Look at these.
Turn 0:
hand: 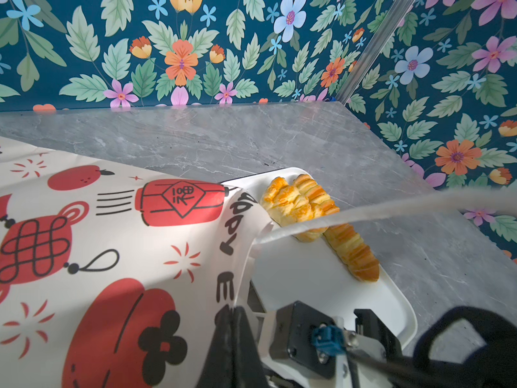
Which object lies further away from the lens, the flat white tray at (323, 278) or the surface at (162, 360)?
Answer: The flat white tray at (323, 278), it's more distant.
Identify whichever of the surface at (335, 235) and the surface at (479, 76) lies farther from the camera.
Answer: The surface at (479, 76) sits farther back.
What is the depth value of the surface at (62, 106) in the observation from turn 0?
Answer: The surface at (62, 106) in the observation from turn 0 sits about 366mm away.
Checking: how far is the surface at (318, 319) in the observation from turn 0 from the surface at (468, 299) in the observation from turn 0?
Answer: Roughly 442mm in a straight line.
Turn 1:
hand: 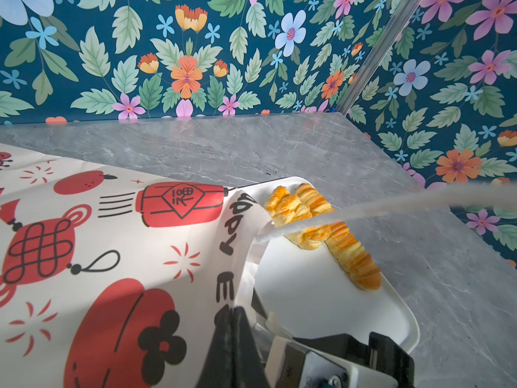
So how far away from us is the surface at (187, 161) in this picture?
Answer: I'd estimate 408mm.
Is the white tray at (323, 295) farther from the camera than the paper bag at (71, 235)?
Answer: Yes.
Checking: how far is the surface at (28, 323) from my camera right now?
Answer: Maybe 90mm.
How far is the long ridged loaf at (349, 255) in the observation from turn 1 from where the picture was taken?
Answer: 367mm or so.
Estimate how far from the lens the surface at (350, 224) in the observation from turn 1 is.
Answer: It's 460mm away.
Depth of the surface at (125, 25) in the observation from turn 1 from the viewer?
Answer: I'd estimate 346mm.
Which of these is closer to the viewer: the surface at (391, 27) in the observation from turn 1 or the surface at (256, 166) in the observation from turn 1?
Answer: It's the surface at (256, 166) in the observation from turn 1.
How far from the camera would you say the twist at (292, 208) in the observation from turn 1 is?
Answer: Estimated at 364mm.
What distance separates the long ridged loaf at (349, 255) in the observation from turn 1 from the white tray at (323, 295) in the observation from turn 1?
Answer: Straight line: 78mm.
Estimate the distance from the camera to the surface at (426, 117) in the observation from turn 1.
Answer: Approximately 681mm.
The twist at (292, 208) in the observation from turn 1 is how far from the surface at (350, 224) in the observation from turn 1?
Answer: Close to 163mm.
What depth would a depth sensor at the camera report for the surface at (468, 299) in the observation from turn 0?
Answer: The surface at (468, 299) in the observation from turn 0 sits about 429mm away.
